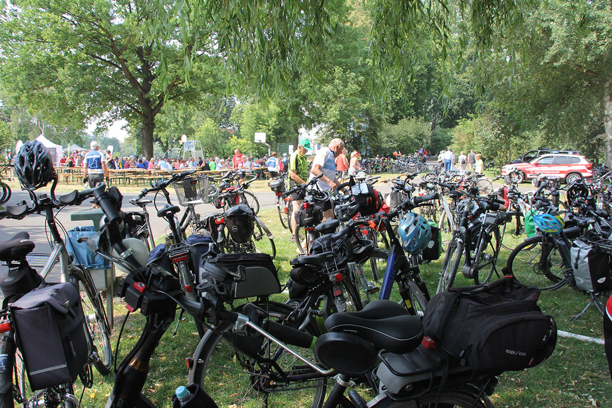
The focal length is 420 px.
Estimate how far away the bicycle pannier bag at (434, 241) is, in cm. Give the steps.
Edges: (435, 223), (428, 261)
Actual span ≈ 36.4 cm
Apparent span = √((435 - 428)² + (261 - 223)²) = 39 px
Distance from the camera = focal length × actual span / apparent span = 420 × 36.4 / 39 = 392.0 cm
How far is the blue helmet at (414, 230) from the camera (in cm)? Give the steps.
Edges: (413, 212), (413, 253)
Actual span ≈ 36.1 cm
Apparent span = 253 - 212 = 41 px
Distance from the camera = focal length × actual span / apparent span = 420 × 36.1 / 41 = 369.8 cm
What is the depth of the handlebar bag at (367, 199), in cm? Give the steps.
Edges: (358, 182), (372, 214)
Actual span ≈ 31.0 cm
Apparent span = √((372 - 358)² + (214 - 182)²) = 35 px
Distance from the camera = focal length × actual span / apparent span = 420 × 31.0 / 35 = 372.0 cm
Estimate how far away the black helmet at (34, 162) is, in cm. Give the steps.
Edges: (34, 139), (34, 189)
Actual span ≈ 30.5 cm
Apparent span = 189 - 139 = 50 px
Distance from the camera = focal length × actual span / apparent span = 420 × 30.5 / 50 = 256.2 cm
